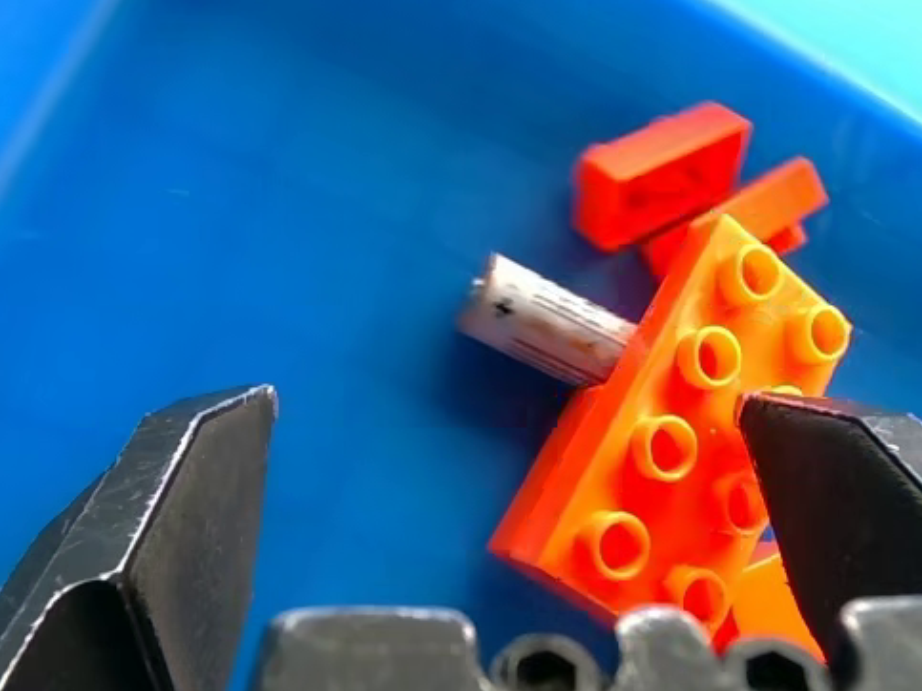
Which side of the image, right or left, is farther from the orange studded plastic brick @ <638, 510>? Return JSON.
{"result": "left"}
Should a person facing the camera turn left to look at the orange studded plastic brick @ <638, 510>? Return JSON.
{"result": "yes"}
Which has less clearance from the photo's bottom edge, the orange studded plastic brick @ <638, 510> or the silver battery @ <518, 312>? Return JSON.
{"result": "the orange studded plastic brick"}
